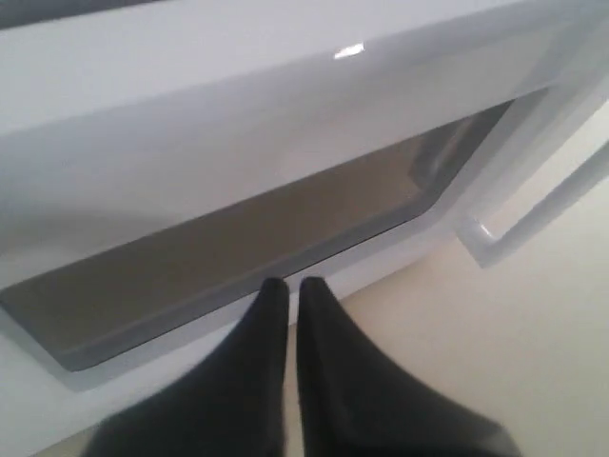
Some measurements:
[request] which is nearer, pixel (457, 384) or pixel (378, 418)
[reply] pixel (378, 418)
[request] Guess how far pixel (321, 383) is from the lens. I need it in cm. Just the number.
[reply] 7.4
[request] what is distance of pixel (476, 296) to the camera
I need it in cm. Just the number.
[reply] 34.7
[request] Is pixel (545, 430) more in the foreground than pixel (329, 360)?
[reply] no
[request] Range to pixel (350, 399) in cm? Just the number.
[reply] 6.4
[request] What distance separates pixel (321, 383) from pixel (350, 399) in cm? Just the number.
[reply] 1.0
